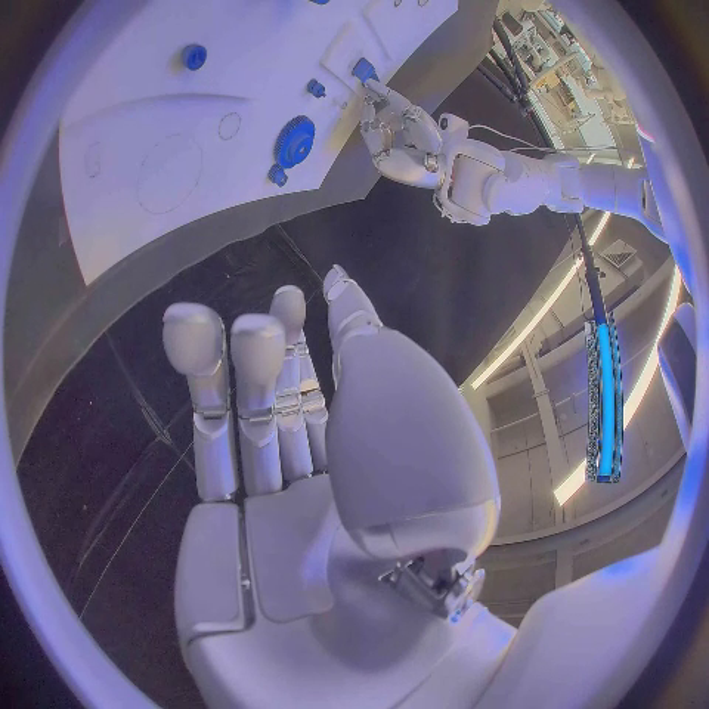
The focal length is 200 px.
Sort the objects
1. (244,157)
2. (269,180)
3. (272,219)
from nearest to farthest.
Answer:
(244,157)
(269,180)
(272,219)

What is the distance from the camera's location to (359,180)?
0.504 metres

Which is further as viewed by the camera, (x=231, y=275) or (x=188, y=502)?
(x=231, y=275)

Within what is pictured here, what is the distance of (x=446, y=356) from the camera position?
1.147 meters

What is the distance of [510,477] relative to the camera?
1.956 metres

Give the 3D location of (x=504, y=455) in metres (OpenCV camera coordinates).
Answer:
(2.188, 1.137, 2.124)

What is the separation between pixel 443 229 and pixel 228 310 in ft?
3.394

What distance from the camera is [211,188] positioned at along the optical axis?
15.2cm

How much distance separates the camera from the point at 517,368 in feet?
7.060

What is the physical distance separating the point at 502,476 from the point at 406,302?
2623 mm

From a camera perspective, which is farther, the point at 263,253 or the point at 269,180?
the point at 263,253

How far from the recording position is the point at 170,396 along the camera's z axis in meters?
0.487

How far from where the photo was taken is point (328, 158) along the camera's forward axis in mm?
295

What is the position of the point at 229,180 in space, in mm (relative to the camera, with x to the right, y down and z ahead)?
(-130, -154, 166)

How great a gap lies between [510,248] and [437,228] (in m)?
0.447

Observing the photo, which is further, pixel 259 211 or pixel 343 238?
pixel 343 238

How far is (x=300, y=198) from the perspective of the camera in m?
0.338

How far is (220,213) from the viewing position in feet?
0.630

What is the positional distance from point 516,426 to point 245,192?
3208mm

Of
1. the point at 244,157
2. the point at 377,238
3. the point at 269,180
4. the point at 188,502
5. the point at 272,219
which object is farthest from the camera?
the point at 377,238

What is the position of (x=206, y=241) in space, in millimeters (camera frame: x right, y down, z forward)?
(-184, -117, 205)

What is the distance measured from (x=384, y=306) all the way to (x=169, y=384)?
101.7 centimetres

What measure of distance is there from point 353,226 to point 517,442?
9.550 feet
